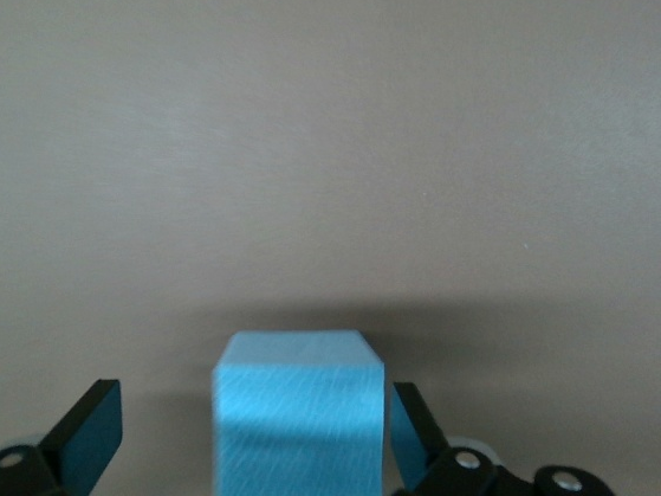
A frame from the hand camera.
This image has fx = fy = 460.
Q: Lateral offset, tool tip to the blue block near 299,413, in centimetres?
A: Right 1.4 centimetres.
